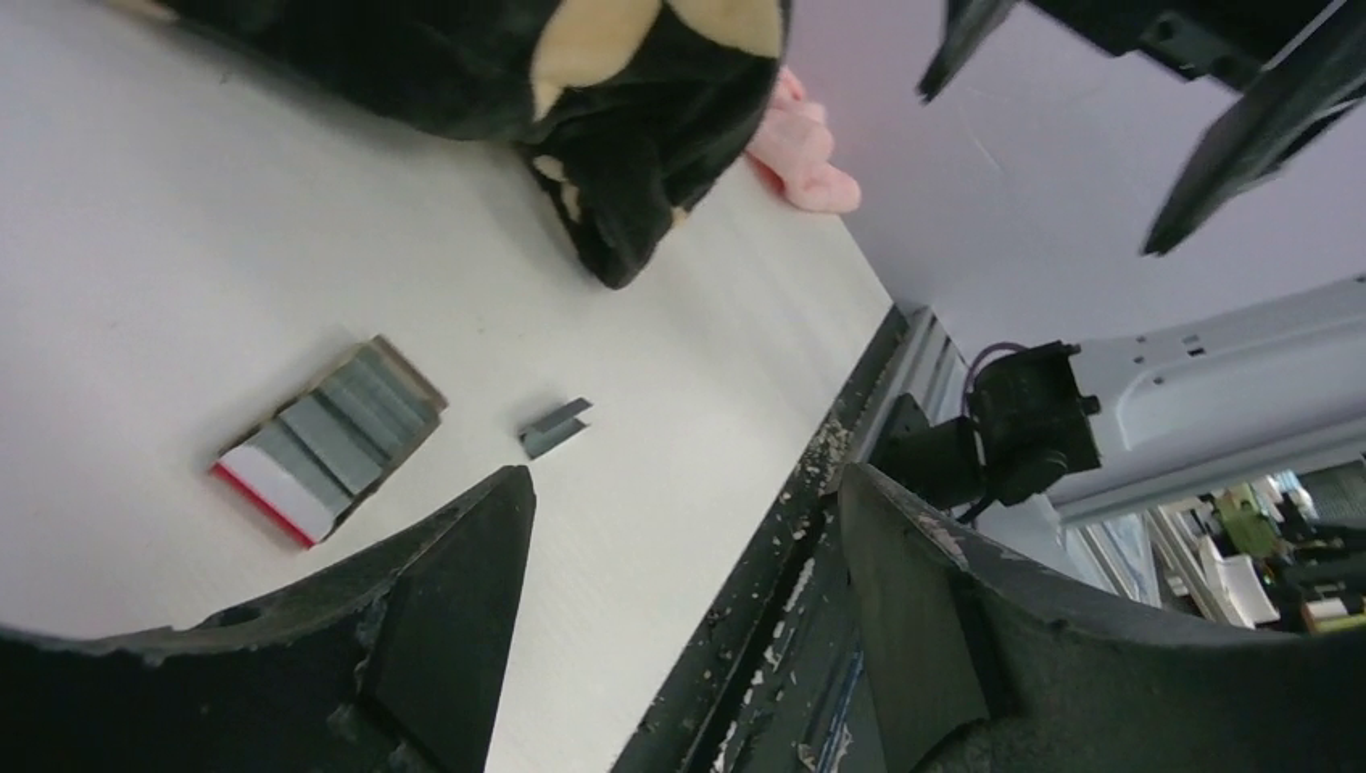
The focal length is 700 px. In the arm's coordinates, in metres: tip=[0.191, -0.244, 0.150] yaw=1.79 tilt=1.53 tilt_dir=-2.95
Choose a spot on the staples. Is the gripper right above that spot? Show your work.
Staples: at (558, 425)
Going straight down, the gripper lands at: (401, 630)
Offset right in the image ≈ 0.043 m
Offset up in the image ≈ 0.098 m
Image right, in the arm's axes = (cos(yaw), sin(yaw)) = (cos(1.79), sin(1.79)) = (-0.217, 0.976)
Image up, in the arm's axes = (-sin(yaw), cos(yaw)) = (-0.976, -0.217)
Move = offset right · image right + offset up · image up = 0.043 · (-0.217, 0.976) + 0.098 · (-0.976, -0.217) = (-0.105, 0.021) m
New position = tip + move = (0.191, -0.244) + (-0.105, 0.021) = (0.086, -0.223) m
Length of the move = √((-0.105)² + 0.021²) = 0.107 m
Lined up (within 0.02 m)? 0.107 ≥ 0.02, so no
